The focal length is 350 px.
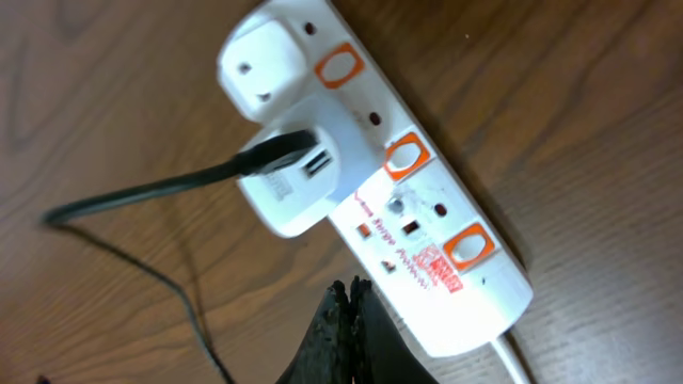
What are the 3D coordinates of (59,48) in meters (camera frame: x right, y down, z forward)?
(-0.213, -0.109, 0.262)

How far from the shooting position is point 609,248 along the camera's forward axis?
166 mm

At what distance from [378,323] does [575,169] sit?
5.63 inches

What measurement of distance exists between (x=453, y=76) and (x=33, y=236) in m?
0.40

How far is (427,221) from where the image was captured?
16.9 centimetres

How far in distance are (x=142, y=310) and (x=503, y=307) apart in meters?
0.29

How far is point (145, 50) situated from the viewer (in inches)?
9.25

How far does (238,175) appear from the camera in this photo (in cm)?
12.1

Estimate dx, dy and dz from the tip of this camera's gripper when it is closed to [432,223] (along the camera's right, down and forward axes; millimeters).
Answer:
(46, -19, 74)

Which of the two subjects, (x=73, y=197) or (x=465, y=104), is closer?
(x=465, y=104)

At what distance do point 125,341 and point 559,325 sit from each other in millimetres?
356

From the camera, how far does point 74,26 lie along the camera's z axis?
0.25 meters

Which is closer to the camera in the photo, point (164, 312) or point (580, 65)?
point (580, 65)

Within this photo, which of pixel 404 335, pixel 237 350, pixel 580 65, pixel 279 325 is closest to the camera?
pixel 580 65

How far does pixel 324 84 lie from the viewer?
0.551ft

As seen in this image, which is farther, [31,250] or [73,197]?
[31,250]

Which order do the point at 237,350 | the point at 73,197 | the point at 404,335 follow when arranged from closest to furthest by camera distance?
1. the point at 404,335
2. the point at 237,350
3. the point at 73,197

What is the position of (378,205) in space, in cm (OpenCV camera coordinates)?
(2.0, 0.8, 17.8)

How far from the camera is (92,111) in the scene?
0.27m

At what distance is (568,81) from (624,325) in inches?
4.90

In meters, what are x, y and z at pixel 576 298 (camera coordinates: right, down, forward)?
(0.123, 0.055, 0.176)

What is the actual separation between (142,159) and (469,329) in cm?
24.9

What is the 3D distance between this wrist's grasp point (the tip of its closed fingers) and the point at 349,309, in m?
0.02

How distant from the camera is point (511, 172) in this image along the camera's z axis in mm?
174

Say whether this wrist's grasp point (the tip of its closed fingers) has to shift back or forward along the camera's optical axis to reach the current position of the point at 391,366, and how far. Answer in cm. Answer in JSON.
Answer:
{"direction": "back", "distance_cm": 3.6}

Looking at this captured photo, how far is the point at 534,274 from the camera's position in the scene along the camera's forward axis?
0.18m

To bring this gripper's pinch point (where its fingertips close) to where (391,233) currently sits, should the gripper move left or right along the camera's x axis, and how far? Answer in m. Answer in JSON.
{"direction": "right", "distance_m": 0.027}
